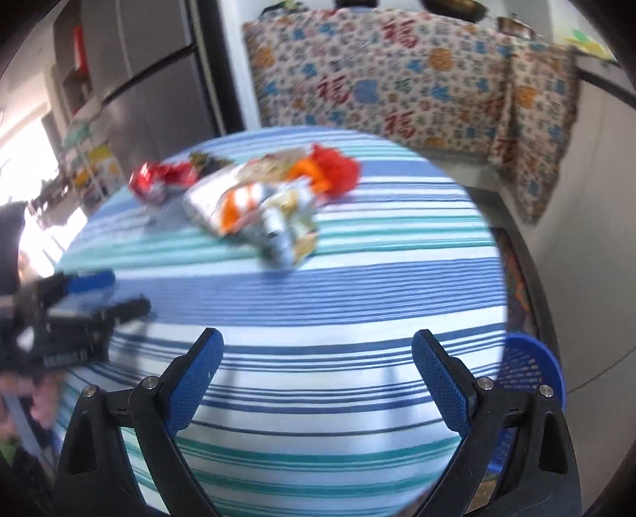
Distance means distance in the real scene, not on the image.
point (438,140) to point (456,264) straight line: 82.0 cm
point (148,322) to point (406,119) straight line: 94.4 cm
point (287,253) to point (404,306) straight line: 9.9 cm
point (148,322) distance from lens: 17.7 cm
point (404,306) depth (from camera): 17.1 cm
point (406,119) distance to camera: 73.8 cm
